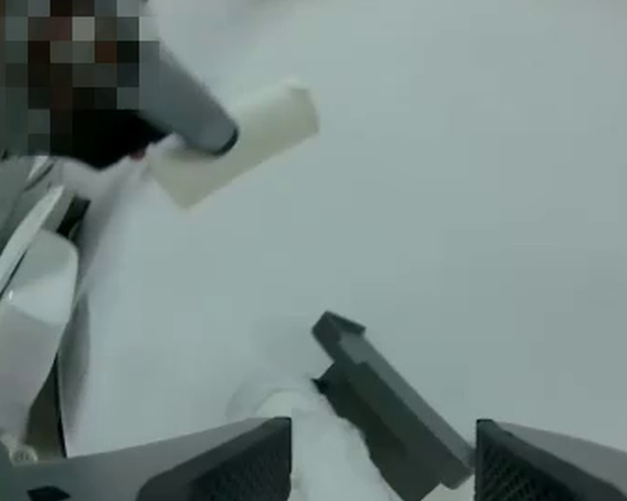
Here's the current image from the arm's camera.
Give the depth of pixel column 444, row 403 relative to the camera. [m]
0.214 m
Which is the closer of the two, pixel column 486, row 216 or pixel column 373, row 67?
pixel column 486, row 216
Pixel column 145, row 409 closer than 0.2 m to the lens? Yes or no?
no
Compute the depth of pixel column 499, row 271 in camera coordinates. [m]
0.238 m
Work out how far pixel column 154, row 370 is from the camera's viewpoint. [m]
0.474 m
